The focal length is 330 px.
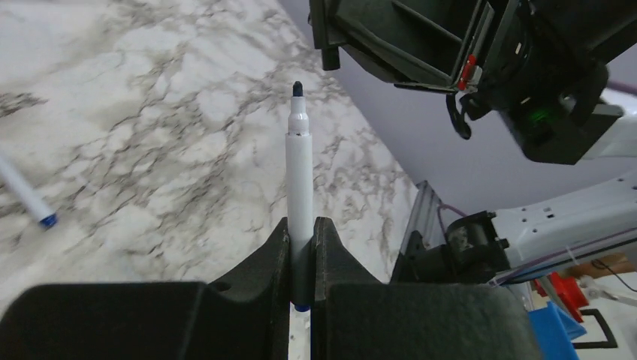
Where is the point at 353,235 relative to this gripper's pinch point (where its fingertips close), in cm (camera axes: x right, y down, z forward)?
(5.3, 5.5, 31.6)

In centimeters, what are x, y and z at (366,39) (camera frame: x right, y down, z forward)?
(2.2, -7.1, 15.9)

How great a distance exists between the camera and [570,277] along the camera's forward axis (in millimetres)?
1249

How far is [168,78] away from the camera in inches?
13.99

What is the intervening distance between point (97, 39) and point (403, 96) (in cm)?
57.2

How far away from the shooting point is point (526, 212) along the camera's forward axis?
0.434 meters

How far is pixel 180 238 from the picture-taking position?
275mm

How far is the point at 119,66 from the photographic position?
0.316m

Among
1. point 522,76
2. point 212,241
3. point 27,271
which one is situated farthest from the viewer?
point 212,241

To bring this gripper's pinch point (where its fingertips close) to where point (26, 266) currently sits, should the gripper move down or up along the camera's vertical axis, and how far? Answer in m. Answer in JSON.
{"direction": "down", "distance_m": 0.031}

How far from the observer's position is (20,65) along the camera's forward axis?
0.250 m

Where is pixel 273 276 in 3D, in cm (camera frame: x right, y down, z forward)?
(-1.2, 2.3, 8.1)

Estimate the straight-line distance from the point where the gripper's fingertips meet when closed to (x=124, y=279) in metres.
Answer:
0.163

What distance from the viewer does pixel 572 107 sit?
0.246 metres

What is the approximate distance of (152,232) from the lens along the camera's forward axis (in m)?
0.260

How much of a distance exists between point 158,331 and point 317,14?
15.2 cm

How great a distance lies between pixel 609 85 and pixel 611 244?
0.476m

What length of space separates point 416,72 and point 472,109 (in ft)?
0.420

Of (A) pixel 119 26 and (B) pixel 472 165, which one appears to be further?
(B) pixel 472 165

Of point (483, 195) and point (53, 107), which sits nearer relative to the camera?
point (53, 107)

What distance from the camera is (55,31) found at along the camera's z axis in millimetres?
284

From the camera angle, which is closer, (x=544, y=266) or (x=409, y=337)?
(x=409, y=337)

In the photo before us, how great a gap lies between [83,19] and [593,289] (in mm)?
1660

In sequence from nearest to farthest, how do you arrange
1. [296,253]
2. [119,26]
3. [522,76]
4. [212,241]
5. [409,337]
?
[409,337] → [296,253] → [522,76] → [212,241] → [119,26]

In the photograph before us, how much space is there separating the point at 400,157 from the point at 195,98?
0.529m

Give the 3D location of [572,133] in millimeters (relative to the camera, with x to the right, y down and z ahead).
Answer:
(197, -40, 254)

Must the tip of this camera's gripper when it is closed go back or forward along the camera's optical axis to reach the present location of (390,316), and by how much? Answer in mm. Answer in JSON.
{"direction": "back", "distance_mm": 118}
